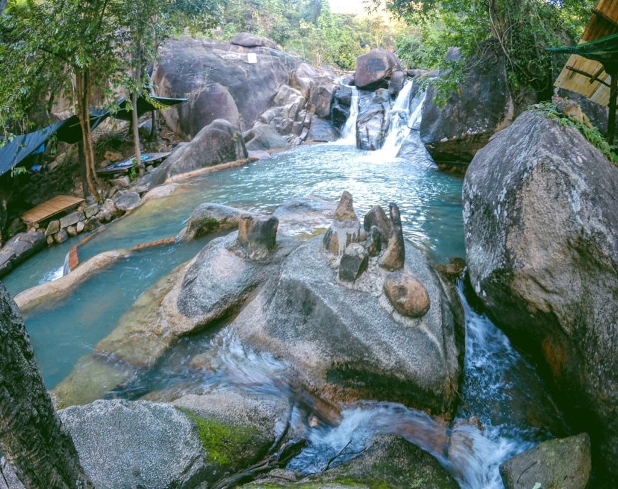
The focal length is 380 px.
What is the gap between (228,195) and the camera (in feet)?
31.2

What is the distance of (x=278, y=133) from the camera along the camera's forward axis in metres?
16.3

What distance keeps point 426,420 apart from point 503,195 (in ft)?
6.96

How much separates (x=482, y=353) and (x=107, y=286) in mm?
4942

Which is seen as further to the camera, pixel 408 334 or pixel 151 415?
pixel 408 334

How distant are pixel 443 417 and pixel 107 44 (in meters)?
9.80

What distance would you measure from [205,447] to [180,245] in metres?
4.36

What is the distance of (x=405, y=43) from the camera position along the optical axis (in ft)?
62.8

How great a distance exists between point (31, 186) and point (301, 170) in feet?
24.4

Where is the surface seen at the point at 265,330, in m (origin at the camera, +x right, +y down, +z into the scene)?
(-0.45, 0.87, 3.89)

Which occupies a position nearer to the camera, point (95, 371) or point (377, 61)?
point (95, 371)

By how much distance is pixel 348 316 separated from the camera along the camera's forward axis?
3.49 meters

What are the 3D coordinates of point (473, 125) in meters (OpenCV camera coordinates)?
(3.95, -2.86, 9.18)

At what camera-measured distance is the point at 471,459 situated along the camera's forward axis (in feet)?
9.80

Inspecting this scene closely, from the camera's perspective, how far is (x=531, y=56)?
28.0 feet

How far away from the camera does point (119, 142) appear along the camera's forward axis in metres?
13.0

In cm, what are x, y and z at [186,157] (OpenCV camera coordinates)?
(-365, -259, 1140)

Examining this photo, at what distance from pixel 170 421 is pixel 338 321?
157 centimetres

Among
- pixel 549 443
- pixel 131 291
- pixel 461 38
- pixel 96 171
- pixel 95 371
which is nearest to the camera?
pixel 549 443

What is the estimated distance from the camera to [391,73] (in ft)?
58.5

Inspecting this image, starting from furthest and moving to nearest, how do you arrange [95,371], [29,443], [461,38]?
[461,38] > [95,371] > [29,443]

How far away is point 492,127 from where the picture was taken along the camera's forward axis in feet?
29.3
